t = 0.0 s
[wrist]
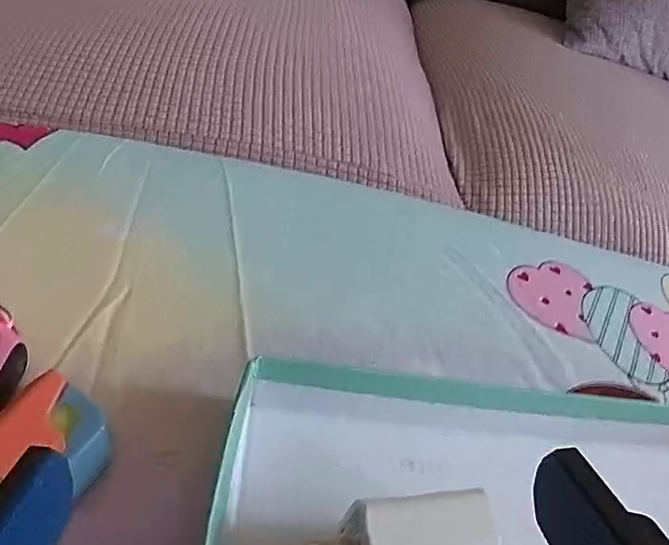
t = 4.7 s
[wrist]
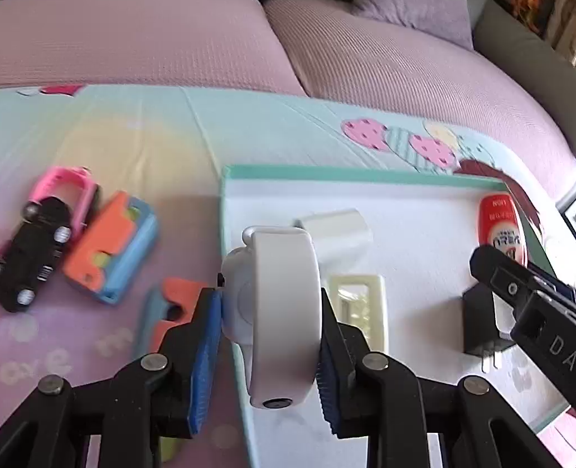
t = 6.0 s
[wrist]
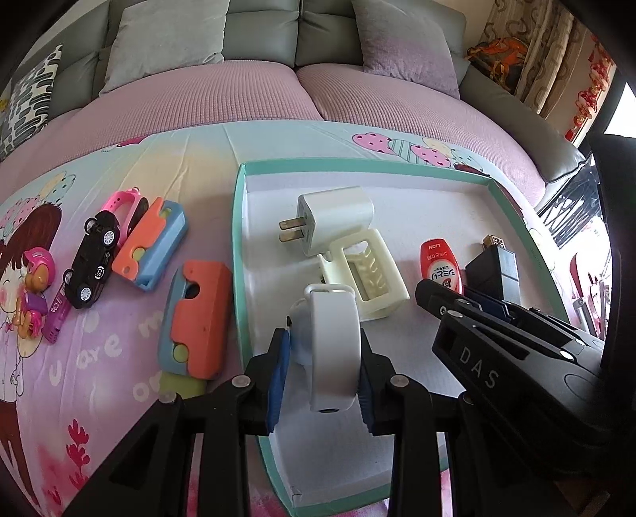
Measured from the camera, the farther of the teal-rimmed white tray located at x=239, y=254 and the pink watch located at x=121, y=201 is the pink watch.
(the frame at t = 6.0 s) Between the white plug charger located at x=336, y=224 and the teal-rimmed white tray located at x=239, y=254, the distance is six centimetres.
